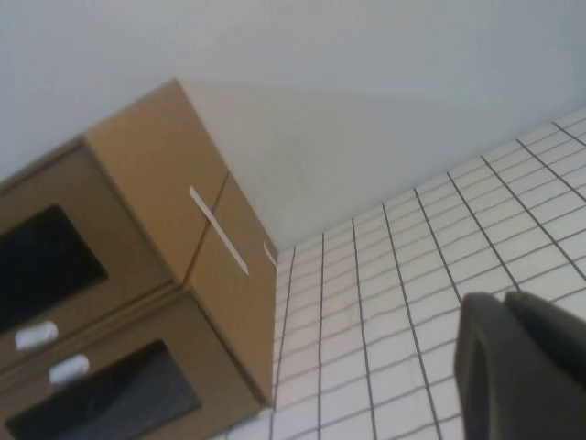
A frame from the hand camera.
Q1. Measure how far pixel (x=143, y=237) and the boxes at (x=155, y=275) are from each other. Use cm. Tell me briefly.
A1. Approximately 3 centimetres.

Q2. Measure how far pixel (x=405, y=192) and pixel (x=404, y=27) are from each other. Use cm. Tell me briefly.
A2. Approximately 21 centimetres.

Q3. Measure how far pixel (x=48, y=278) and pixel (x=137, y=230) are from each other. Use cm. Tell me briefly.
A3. Approximately 9 centimetres.

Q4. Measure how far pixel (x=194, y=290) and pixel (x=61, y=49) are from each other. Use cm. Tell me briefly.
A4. Approximately 41 centimetres.

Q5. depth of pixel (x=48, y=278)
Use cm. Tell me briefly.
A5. Roughly 45 centimetres.

